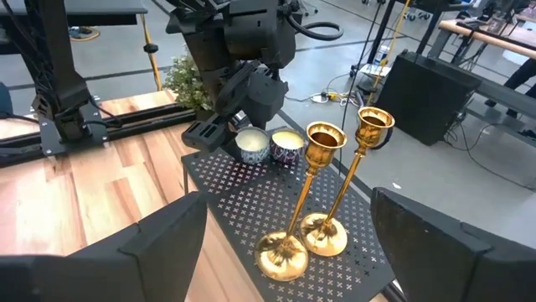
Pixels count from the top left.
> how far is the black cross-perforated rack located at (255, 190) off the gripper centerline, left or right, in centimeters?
2.6 centimeters left.
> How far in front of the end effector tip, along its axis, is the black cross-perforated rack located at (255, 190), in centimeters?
Roughly 27.5 centimeters.
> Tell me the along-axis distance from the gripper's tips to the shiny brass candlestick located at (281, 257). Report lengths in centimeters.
Roughly 16.4 centimeters.
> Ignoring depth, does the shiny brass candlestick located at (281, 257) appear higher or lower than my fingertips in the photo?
Lower.
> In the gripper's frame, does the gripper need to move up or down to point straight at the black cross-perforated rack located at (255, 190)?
Down.
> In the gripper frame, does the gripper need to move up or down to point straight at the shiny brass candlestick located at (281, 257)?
Down.
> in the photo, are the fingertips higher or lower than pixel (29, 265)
Higher.
